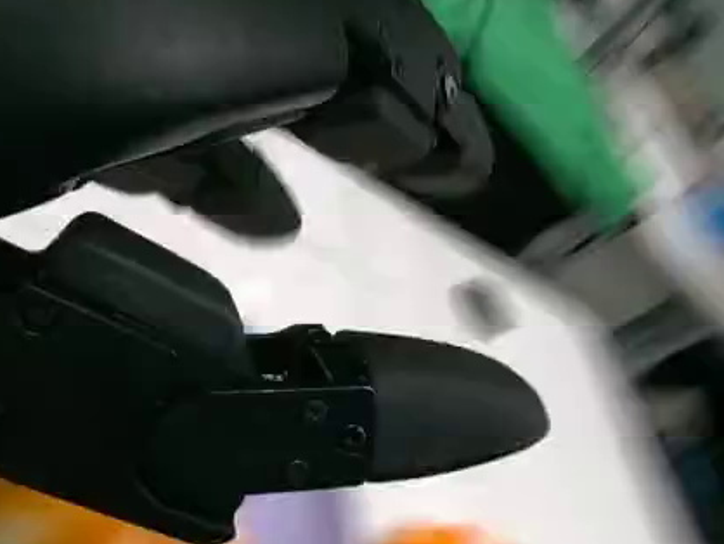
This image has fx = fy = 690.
Operator: Where along the depth axis is the point at [631, 527], counting from the camera? Tell me briefly.
Robot: Roughly 0.647 metres from the viewpoint.
Operator: Order the point at [432, 291] and the point at [567, 324] by distance to the camera: which is closest? Tell me briefly.
Robot: The nearer one is the point at [432, 291].
Operator: Camera distance of the point at [395, 210]? Tell me briefly.
Robot: Roughly 0.652 metres from the viewpoint.
